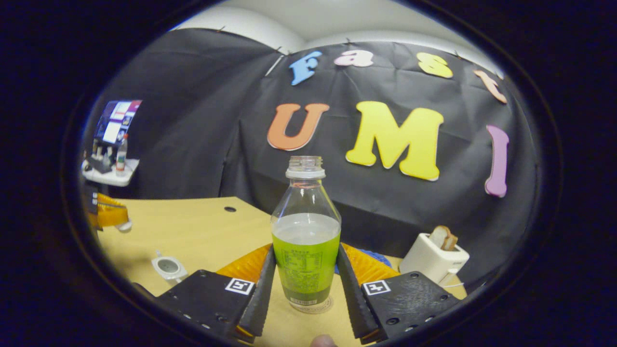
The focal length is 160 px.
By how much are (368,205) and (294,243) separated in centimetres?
41.2

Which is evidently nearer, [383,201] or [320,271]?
[320,271]

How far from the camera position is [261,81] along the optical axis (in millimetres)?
905

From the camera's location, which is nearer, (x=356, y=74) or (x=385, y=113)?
(x=385, y=113)

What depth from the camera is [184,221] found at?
0.349 m

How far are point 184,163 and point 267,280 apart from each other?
929 millimetres

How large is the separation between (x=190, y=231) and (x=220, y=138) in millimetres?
705

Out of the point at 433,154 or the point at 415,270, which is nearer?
the point at 415,270

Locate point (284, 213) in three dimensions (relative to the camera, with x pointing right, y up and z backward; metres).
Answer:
(-0.019, -0.030, -0.113)

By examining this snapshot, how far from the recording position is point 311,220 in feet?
0.349

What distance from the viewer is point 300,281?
106mm

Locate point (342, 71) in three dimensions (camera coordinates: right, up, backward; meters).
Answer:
(0.170, 0.623, -0.604)

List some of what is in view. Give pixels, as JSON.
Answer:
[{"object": "teapot lid", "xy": [126, 226]}, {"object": "water bottle", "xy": [305, 226]}, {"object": "white toaster", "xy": [434, 258]}]

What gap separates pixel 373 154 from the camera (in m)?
0.481

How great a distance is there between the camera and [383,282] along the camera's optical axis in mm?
60

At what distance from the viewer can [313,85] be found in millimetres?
683

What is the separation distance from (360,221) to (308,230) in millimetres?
419

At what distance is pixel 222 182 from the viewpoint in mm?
893
